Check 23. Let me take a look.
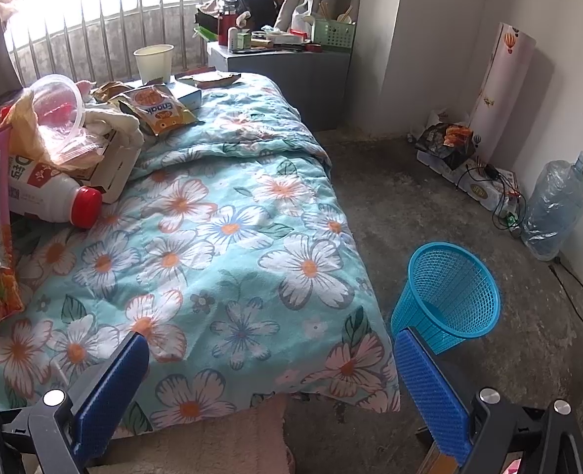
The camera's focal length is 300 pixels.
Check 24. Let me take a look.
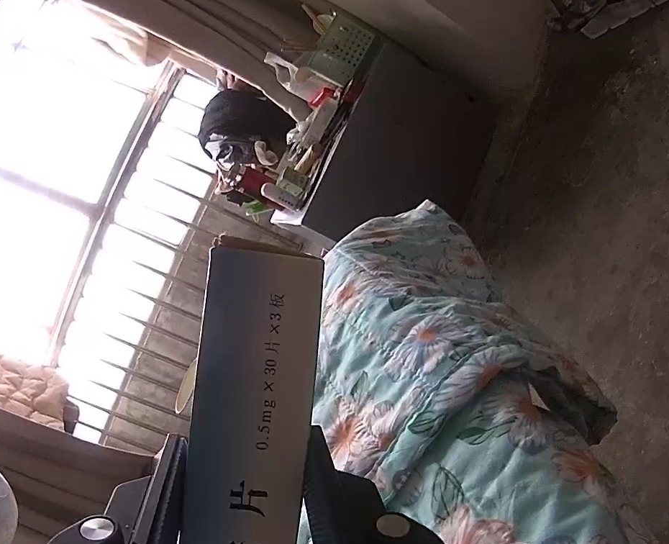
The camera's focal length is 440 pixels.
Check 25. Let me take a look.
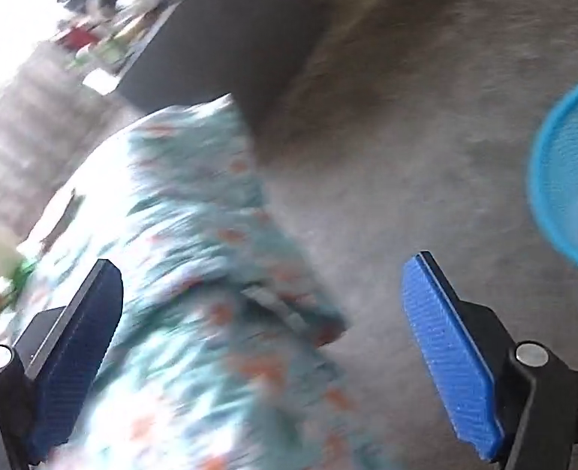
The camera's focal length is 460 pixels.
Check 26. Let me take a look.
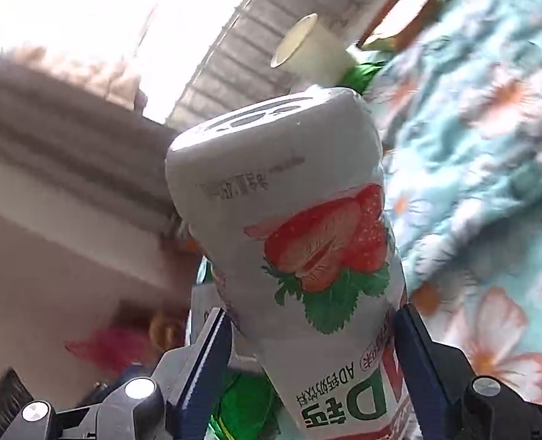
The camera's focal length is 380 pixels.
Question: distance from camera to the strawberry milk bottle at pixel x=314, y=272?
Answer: 9.8 cm

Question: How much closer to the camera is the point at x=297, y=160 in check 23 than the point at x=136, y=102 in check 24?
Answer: 191.3 cm

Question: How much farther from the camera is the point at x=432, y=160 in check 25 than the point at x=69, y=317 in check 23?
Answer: 64.6 cm

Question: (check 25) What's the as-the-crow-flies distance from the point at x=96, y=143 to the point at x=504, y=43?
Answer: 199.9 cm

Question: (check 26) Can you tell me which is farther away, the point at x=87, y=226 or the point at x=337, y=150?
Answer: the point at x=87, y=226

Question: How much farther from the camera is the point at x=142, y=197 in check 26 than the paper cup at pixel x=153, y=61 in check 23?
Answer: 114.5 cm

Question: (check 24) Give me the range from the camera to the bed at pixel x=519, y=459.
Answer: 19.4 cm

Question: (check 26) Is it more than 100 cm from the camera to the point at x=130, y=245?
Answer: yes

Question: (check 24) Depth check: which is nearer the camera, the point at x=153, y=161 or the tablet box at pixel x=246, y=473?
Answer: the tablet box at pixel x=246, y=473

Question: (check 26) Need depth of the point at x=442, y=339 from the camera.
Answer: 18.9 cm

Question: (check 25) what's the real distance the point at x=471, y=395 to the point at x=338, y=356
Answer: 74.5 cm

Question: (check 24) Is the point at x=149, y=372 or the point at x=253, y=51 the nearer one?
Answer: the point at x=253, y=51

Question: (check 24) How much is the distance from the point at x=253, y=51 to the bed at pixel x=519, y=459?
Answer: 136.9 cm

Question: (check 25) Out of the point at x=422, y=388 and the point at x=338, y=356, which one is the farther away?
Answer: the point at x=338, y=356

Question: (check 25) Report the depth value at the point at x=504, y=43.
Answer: 82.6 cm

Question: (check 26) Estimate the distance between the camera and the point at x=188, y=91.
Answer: 241.3 cm

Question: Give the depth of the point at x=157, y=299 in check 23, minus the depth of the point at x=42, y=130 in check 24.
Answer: -189.6 cm

